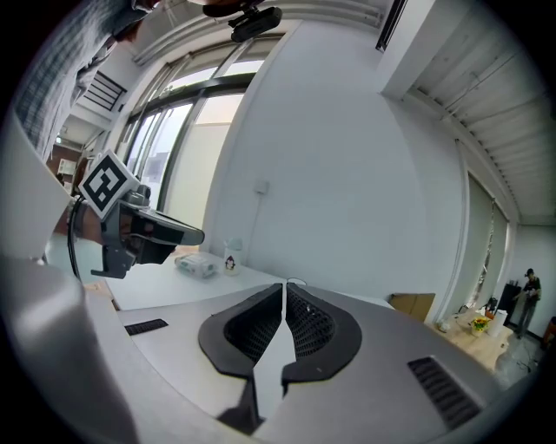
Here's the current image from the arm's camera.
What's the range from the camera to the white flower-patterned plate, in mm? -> The camera can't see the white flower-patterned plate from here.
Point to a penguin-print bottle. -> (231, 258)
